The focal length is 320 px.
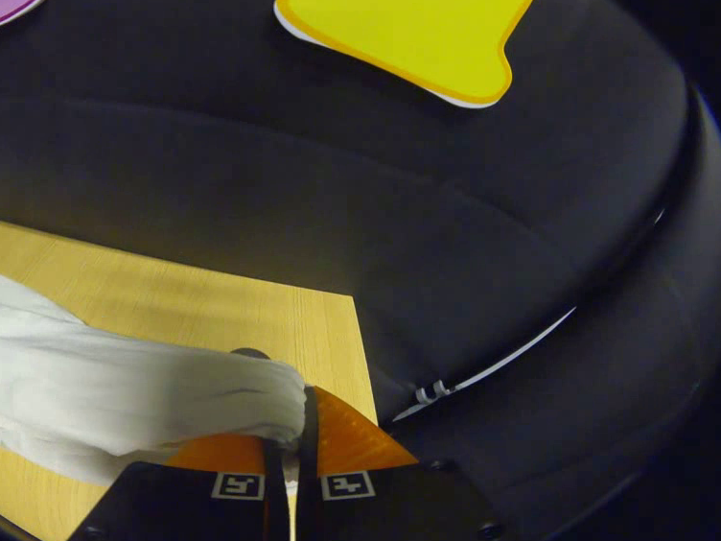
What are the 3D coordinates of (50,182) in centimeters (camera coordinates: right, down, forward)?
(-32.8, -10.8, 18.9)

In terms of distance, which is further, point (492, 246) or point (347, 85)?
point (492, 246)

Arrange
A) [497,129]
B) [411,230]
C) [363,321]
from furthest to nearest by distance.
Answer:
[363,321]
[411,230]
[497,129]

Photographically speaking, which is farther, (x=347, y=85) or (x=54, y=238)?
(x=54, y=238)

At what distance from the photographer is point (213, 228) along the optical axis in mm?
268

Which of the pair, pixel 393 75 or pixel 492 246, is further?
pixel 492 246

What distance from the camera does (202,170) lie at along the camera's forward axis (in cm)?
21.3

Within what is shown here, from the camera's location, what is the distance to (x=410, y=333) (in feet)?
1.419

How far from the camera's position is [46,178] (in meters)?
0.183

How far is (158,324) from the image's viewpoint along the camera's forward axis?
253mm

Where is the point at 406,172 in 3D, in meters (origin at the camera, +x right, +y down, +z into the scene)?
(0.041, -0.090, 0.240)

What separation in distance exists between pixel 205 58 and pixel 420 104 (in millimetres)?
154

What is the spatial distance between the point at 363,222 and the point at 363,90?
0.137 m

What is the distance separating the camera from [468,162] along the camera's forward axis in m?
0.237

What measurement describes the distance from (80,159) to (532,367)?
1.906 feet

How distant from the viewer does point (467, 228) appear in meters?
0.300

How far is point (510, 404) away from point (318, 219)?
1.199ft

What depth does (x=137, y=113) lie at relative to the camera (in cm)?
15.9

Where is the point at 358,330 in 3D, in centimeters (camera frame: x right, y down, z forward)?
(-0.1, 8.3, 37.1)

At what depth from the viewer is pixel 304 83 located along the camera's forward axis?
0.167m

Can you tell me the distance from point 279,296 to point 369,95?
26.6 cm

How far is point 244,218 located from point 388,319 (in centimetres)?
25.1

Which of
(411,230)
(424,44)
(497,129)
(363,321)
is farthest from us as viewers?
(363,321)
